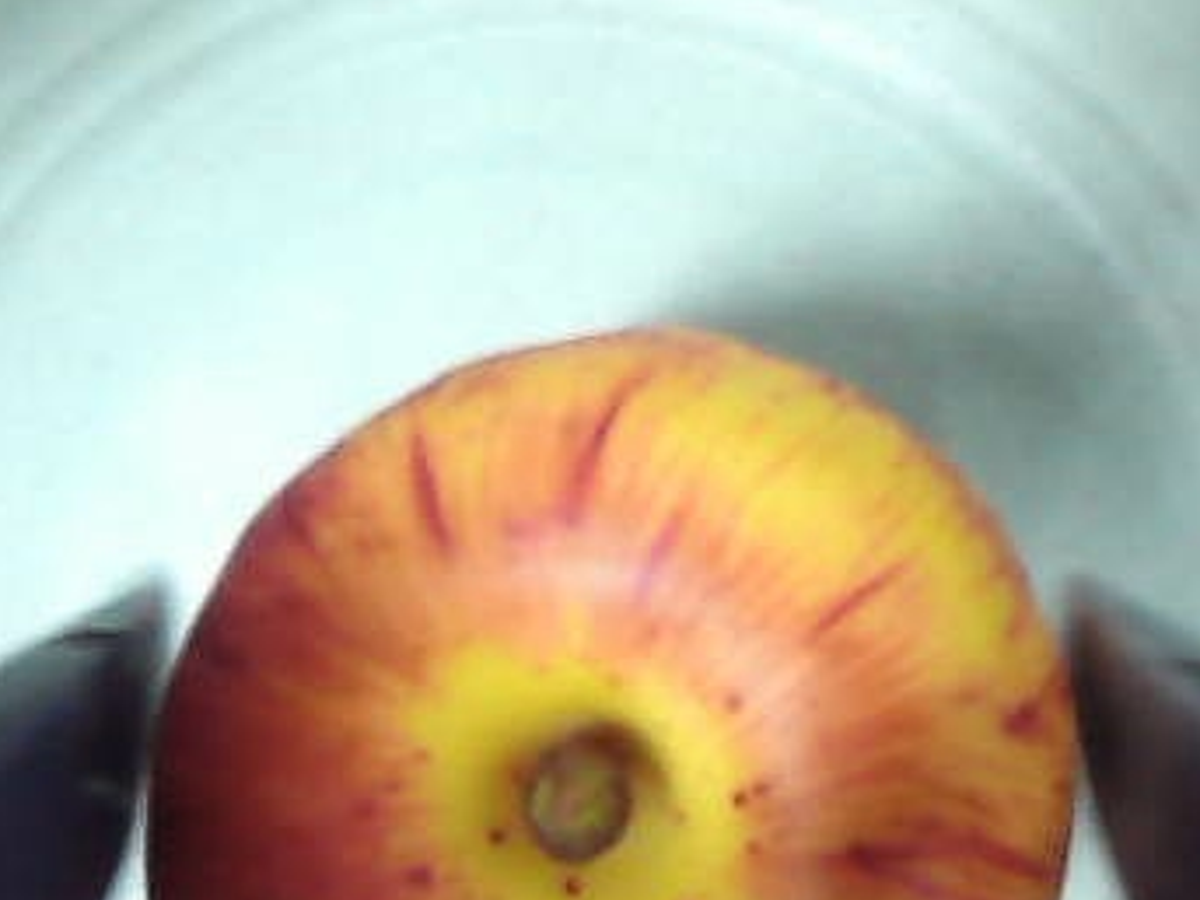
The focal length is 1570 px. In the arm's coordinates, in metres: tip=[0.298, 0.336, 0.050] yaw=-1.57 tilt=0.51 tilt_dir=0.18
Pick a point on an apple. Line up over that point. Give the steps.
Apple: pixel (631, 691)
Going straight down, the gripper lands at: (620, 622)
Error right in the picture ≈ 0.004 m
Error up in the picture ≈ -0.002 m
Picture right, in the arm's axes = (cos(yaw), sin(yaw)) = (cos(-1.57), sin(-1.57)) = (0.001, -1.000)
Picture up, in the arm's axes = (-sin(yaw), cos(yaw)) = (1.000, 0.001)
Move = error right × picture right + error up × picture up = 0.004 × (0.001, -1.000) + (-0.002) × (1.000, 0.001) = (-0.002, -0.004) m
Goal = tip + move = (0.298, 0.336) + (-0.002, -0.004) = (0.296, 0.332) m
Length of the move = √((-0.002)² + (-0.004)²) = 0.004 m
Lined up already (within 0.02 m)? 0.004 < 0.02, so yes
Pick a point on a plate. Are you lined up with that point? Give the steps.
Plate: pixel (411, 15)
Going straight down, the gripper lands at: (620, 622)
Error right in the picture ≈ -0.027 m
Error up in the picture ≈ 0.064 m
Picture right, in the arm's axes = (cos(yaw), sin(yaw)) = (cos(-1.57), sin(-1.57)) = (0.001, -1.000)
Picture up, in the arm's axes = (-sin(yaw), cos(yaw)) = (1.000, 0.001)
Move = error right × picture right + error up × picture up = -0.027 × (0.001, -1.000) + 0.064 × (1.000, 0.001) = (0.064, 0.027) m
Goal = tip + move = (0.298, 0.336) + (0.064, 0.027) = (0.362, 0.363) m
Length of the move = √(0.064² + 0.027²) = 0.069 m
Lined up (within 0.02 m)? 0.069 ≥ 0.02, so no
